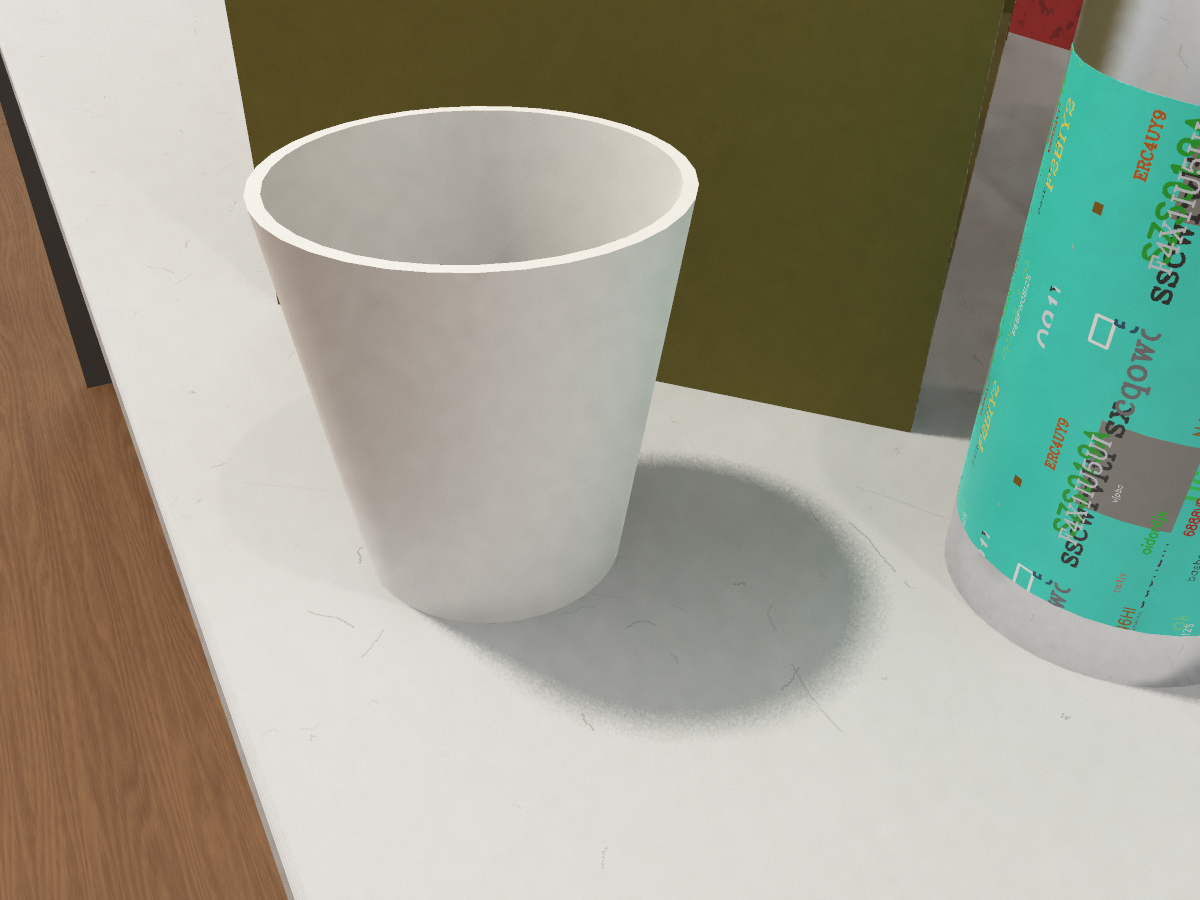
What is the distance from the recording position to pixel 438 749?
0.209 m

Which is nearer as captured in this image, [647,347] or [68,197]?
[647,347]

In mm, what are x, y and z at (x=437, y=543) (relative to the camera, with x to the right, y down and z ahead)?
(-33, 19, 221)

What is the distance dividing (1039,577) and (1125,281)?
67mm

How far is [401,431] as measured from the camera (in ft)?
0.660

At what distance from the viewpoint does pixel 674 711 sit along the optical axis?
21.7 centimetres

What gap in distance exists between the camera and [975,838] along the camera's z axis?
0.194 meters

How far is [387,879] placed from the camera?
186 millimetres

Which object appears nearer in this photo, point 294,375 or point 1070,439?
point 1070,439

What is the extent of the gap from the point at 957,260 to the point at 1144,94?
0.747 ft

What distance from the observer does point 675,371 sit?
12.54 inches

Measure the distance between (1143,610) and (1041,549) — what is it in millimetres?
22

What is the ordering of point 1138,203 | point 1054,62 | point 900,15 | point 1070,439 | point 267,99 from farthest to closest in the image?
point 1054,62
point 267,99
point 900,15
point 1070,439
point 1138,203

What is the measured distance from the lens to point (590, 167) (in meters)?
0.242

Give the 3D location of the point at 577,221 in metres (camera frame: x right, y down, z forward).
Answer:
(-0.005, -0.053, 0.249)

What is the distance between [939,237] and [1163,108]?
0.323 ft

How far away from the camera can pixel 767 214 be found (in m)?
0.282
